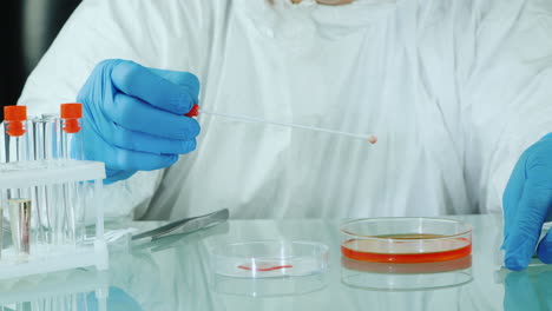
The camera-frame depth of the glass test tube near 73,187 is 72.3cm.
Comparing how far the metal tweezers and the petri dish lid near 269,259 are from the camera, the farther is the metal tweezers.
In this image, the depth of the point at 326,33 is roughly 107.9cm.
